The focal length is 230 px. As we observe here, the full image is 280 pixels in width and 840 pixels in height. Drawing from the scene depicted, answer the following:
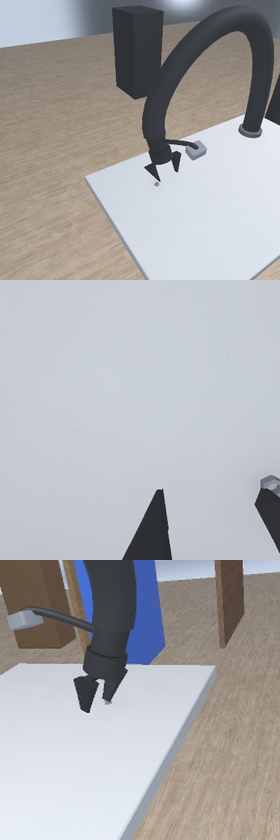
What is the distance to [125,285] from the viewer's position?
15.1 centimetres

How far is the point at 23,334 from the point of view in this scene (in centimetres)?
16.9

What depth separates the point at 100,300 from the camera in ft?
0.511

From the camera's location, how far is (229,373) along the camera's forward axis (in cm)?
15.3

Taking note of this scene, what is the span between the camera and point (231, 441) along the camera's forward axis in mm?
162

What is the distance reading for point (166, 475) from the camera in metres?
0.176

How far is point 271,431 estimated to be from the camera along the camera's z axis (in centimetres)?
15.7

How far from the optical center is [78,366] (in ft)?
0.551

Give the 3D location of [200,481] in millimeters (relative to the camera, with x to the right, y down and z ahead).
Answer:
(44, 45, 172)

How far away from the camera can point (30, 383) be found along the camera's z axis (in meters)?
0.177

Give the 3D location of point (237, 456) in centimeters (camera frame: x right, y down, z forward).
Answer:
(6.7, 2.6, 16.4)
